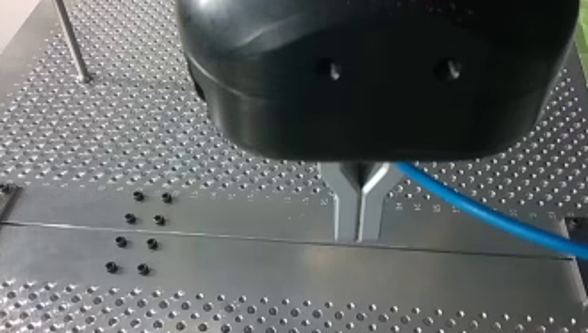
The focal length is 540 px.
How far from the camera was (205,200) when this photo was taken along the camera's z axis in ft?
1.901

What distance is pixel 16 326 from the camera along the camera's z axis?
1.575ft

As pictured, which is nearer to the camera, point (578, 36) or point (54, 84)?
point (54, 84)

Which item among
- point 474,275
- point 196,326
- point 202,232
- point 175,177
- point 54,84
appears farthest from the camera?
point 54,84

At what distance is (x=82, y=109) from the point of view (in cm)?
68.3

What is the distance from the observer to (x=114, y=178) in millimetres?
602

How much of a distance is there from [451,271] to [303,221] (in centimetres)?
15.6

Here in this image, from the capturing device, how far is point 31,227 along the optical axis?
1.826 ft

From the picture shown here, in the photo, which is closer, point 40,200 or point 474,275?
point 474,275

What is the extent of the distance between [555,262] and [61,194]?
1.676 feet

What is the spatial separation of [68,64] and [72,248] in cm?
31.1

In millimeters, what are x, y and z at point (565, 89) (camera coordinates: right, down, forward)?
(354, -100, 701)

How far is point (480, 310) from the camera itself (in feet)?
1.582

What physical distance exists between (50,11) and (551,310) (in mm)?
784

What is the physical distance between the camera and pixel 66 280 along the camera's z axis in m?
0.512

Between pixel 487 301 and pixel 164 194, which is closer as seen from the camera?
pixel 487 301

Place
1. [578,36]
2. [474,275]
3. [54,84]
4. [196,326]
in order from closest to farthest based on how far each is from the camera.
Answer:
[196,326], [474,275], [54,84], [578,36]

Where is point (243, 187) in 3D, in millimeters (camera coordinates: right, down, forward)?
(-55, 23, 593)

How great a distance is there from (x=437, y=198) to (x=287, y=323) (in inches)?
8.51

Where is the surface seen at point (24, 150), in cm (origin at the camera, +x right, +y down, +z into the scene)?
(-30.6, -1.7, 63.4)

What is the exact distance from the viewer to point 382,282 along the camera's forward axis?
505 millimetres

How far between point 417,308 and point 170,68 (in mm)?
458

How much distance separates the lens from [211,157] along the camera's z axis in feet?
2.046
